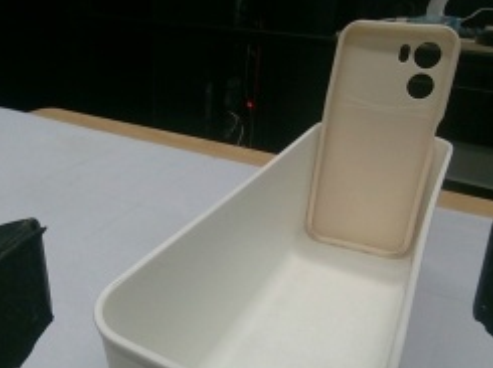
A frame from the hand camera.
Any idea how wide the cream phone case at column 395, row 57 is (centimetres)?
8.1 cm.
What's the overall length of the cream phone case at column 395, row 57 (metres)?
0.170 m.
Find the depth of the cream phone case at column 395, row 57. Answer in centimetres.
31.3 cm.
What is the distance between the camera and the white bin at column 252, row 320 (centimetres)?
28.0 cm.
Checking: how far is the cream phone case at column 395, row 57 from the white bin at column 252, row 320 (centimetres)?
21.2 cm.
